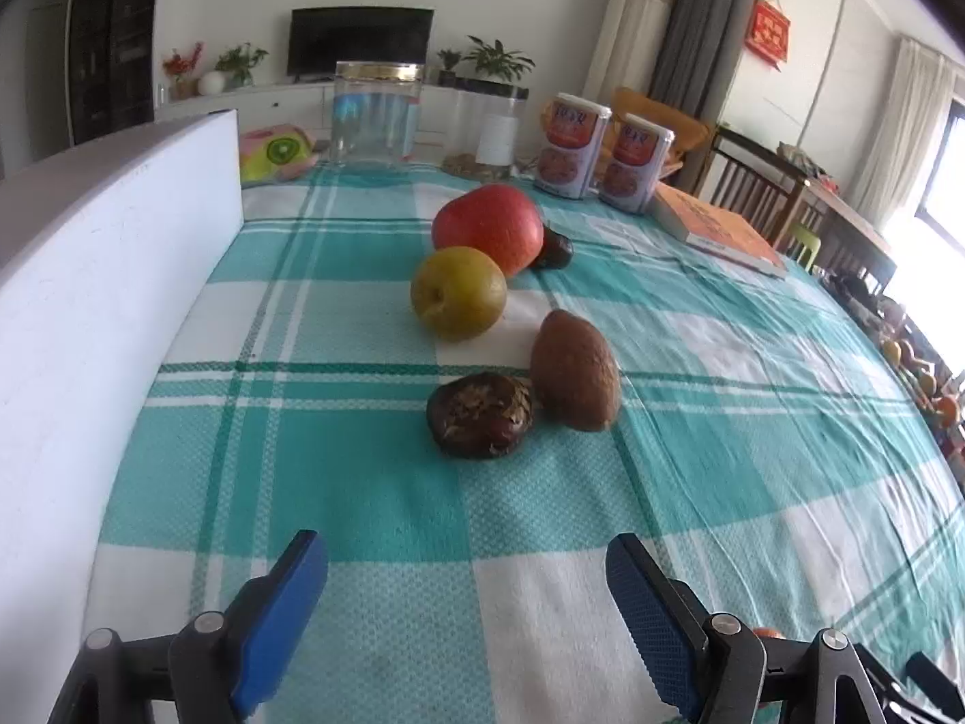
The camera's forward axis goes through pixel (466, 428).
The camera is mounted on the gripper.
Prompt: Can you work out the 3D position of the red apple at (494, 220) relative to the camera? Please use x forward, y right, z up and give the numbers in millimetres.
Response: (217, 17, 115)

